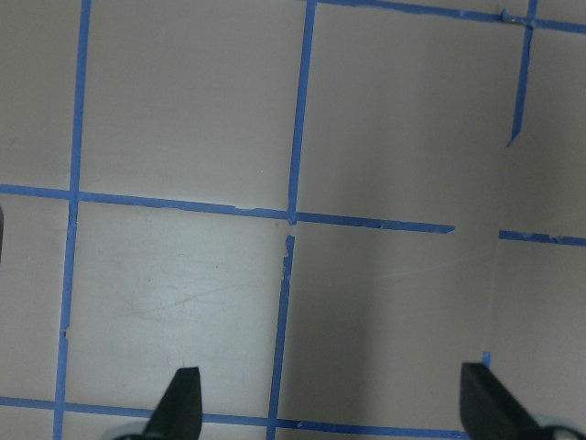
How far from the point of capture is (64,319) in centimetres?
47.1

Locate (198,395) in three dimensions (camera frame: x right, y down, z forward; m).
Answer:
(-0.032, 0.058, 0.141)

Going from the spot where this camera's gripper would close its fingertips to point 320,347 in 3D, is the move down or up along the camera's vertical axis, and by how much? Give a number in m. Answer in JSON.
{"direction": "down", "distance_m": 0.086}

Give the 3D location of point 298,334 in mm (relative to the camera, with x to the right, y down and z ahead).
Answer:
(3, 127, 481)

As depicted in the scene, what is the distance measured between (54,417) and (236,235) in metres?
0.292

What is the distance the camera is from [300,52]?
463mm

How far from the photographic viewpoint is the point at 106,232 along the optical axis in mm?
468

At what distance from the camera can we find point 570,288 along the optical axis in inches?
19.22

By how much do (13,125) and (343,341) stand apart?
1.424 feet

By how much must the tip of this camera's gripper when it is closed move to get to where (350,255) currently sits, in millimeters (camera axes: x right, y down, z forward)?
(49, -20, 318)

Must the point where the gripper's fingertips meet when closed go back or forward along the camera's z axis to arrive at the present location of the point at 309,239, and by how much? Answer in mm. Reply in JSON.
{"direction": "forward", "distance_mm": 315}

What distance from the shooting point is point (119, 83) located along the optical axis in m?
0.459

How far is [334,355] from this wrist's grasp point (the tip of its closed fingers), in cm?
33.9

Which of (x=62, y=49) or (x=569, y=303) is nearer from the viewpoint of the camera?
(x=62, y=49)

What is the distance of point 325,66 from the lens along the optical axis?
0.465 m

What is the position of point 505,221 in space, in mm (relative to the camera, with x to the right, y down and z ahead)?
(238, 0, 481)

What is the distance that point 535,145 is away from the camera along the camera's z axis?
0.477 metres

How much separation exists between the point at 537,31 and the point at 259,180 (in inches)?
13.77

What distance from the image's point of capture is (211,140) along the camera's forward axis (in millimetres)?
466

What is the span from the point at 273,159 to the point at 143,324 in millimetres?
233

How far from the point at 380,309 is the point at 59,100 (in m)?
0.421

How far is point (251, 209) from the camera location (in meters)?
0.472

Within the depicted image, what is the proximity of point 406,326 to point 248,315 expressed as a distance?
7.07 inches
